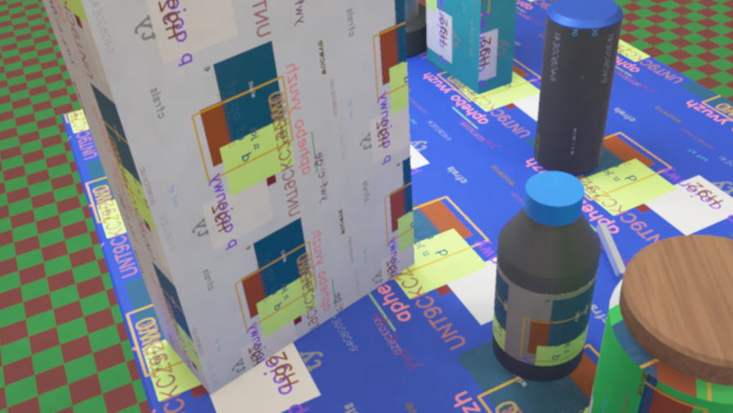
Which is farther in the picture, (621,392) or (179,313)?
(179,313)

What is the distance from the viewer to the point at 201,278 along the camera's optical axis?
400mm

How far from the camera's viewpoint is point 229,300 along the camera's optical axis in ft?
1.38

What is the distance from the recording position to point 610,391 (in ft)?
1.13

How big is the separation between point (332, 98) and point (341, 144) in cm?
3.2

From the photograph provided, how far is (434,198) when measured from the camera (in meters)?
0.58

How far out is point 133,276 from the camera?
21.13 inches

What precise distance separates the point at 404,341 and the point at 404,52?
0.18 meters

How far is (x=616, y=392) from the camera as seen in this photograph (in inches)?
13.29

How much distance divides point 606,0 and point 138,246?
1.197 ft

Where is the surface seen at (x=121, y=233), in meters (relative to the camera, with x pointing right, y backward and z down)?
(-0.191, -0.576, 0.021)

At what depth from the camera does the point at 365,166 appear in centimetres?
44.4

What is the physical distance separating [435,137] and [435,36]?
136 millimetres

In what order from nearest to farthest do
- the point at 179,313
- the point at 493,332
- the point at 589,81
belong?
the point at 179,313 < the point at 493,332 < the point at 589,81

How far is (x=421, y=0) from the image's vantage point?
96.88 inches

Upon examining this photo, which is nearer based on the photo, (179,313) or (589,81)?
(179,313)

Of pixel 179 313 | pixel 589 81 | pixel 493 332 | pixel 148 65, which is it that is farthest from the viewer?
pixel 589 81

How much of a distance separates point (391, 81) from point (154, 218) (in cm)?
15.5

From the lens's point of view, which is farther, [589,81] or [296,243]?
[589,81]

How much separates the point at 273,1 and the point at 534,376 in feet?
0.85

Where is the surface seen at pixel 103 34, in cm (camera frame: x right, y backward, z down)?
(-10.8, -30.2, -7.0)

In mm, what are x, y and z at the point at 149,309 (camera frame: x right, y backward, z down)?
(-149, -509, 71)

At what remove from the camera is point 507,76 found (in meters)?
0.70
